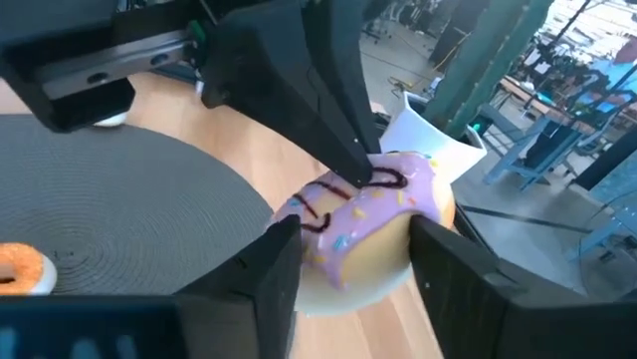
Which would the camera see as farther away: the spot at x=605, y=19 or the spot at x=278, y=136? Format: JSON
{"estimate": "spot at x=605, y=19"}

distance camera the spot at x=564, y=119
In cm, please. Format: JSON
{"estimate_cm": 284.2}

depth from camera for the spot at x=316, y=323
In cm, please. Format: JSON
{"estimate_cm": 28.8}

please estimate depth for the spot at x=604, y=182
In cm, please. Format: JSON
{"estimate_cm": 337.1}

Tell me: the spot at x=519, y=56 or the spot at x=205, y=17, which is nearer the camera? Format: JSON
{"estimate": "spot at x=205, y=17"}

